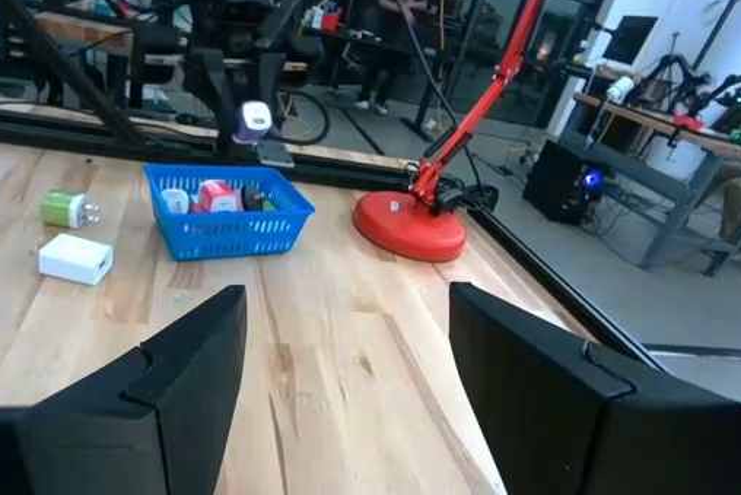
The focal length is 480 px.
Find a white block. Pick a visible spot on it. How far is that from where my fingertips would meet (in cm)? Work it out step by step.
Where the fingertips would meet: at (357, 309), depth ≈ 10.9 cm
White block: at (76, 260), depth ≈ 38.6 cm
Ahead = object depth - fingertip depth = 38.6 - 10.9 = 27.7 cm
Right of the fingertips ≈ -20.2 cm
Down from the fingertips ≈ 0.8 cm
Distance = √(ahead² + right² + down²) = √(27.7² + (-20.2)² + 0.8²) = 34.3 cm
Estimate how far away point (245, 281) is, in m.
0.45
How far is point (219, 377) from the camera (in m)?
0.08
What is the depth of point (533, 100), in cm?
465.2
